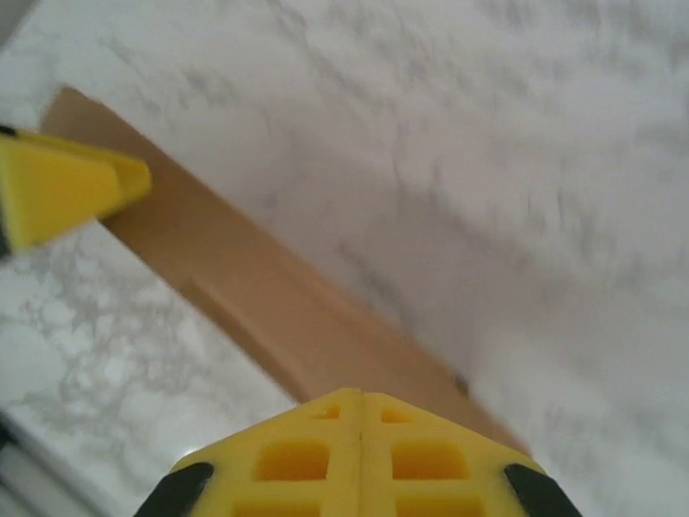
the paper box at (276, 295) side relative to gripper (left/right) = left
forward fingertip travel left to the paper box (cm) = 11.4
